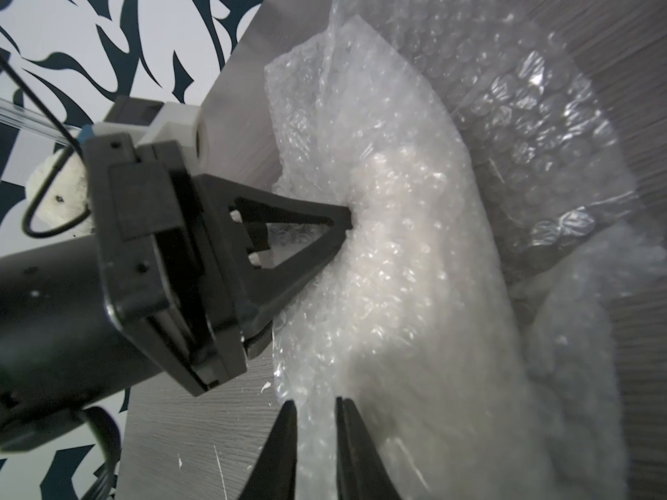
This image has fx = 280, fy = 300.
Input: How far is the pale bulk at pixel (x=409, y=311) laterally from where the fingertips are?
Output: 30 mm to the right.
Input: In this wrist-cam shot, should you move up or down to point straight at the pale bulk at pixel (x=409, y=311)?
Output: Shift up, then it points at the pale bulk at pixel (x=409, y=311).
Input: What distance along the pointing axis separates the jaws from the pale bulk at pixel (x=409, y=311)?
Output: 19 mm in the pointing direction.
